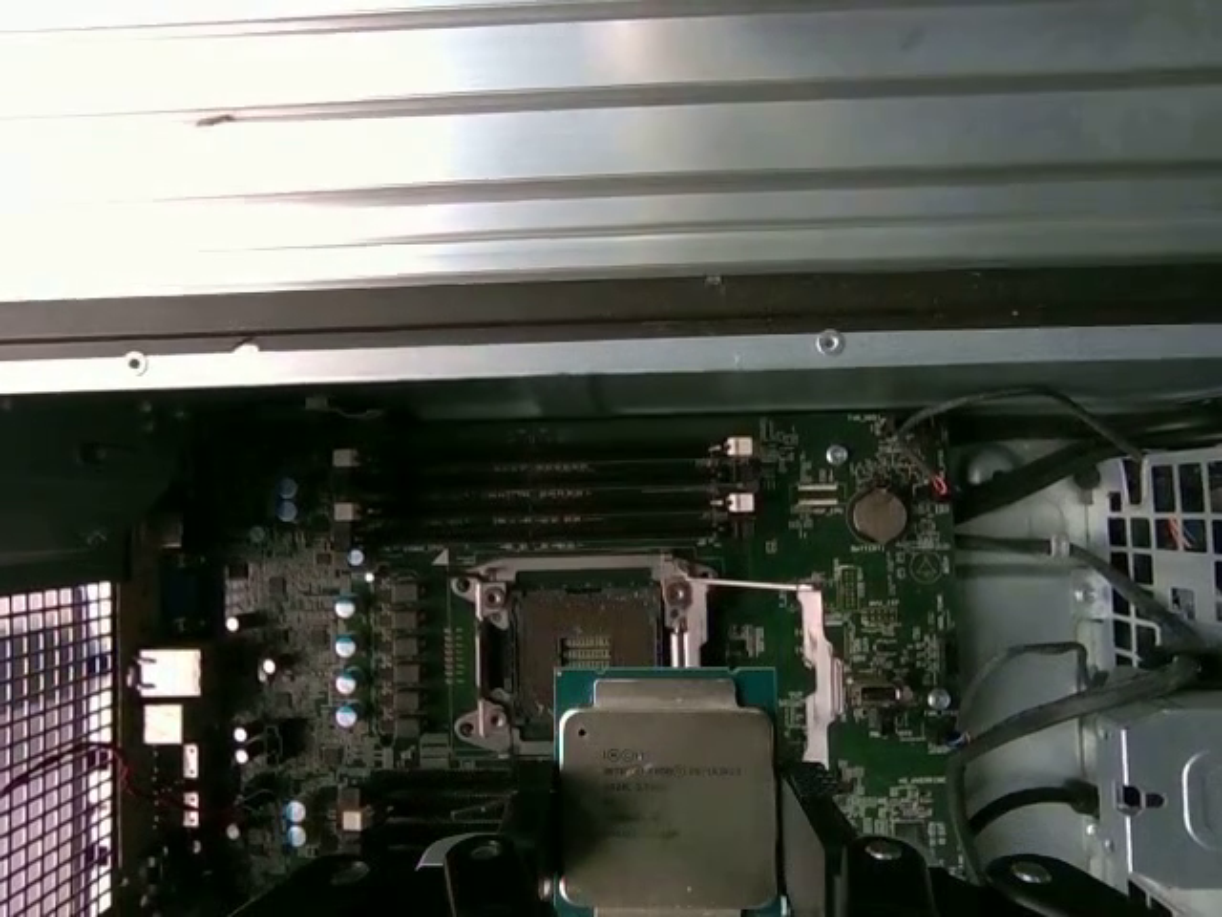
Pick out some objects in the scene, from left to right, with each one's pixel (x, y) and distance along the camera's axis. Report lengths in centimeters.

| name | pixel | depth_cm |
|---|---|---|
| black cable | [83, 751] | 24.7 |
| black RAM slot | [411, 837] | 28.6 |
| black RAM slot | [417, 807] | 28.9 |
| black RAM slot | [419, 447] | 29.8 |
| green motherboard | [421, 591] | 29.3 |
| black RAM slot | [455, 788] | 28.9 |
| black RAM slot | [535, 499] | 29.5 |
| black RAM slot | [545, 469] | 29.5 |
| black RAM slot | [659, 526] | 29.2 |
| black cable | [965, 428] | 31.0 |
| black cable | [999, 491] | 30.0 |
| black cable | [1014, 652] | 28.1 |
| black cable | [1081, 797] | 28.8 |
| black cable | [1106, 430] | 27.2 |
| black cable | [1173, 625] | 25.3 |
| black cable | [1179, 673] | 21.7 |

